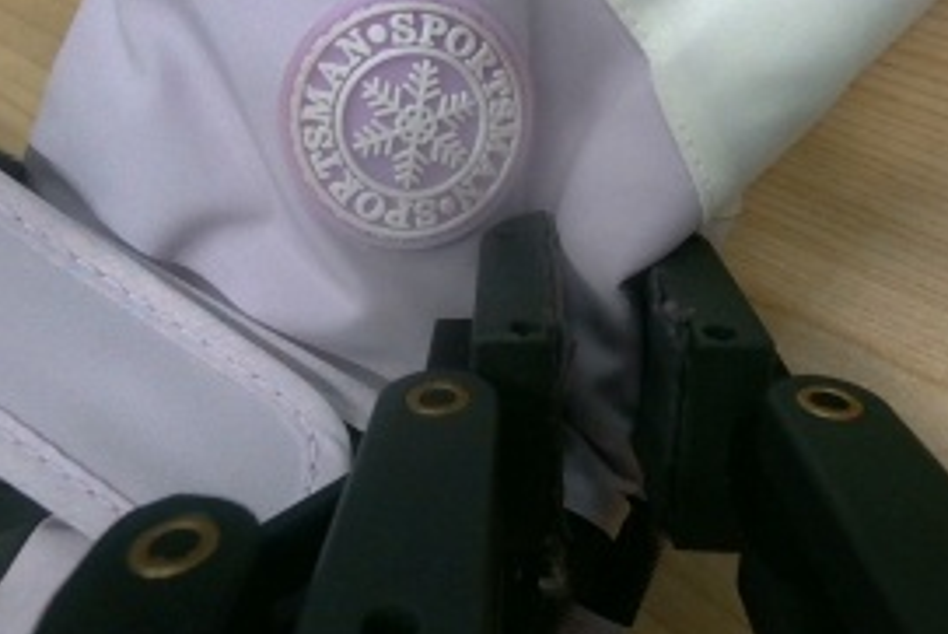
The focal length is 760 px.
Could you tell me the width of the round snowflake badge at pixel (407, 120)?
A. 9 centimeters
B. 4 centimeters
C. 6 centimeters
D. 3 centimeters
=> D
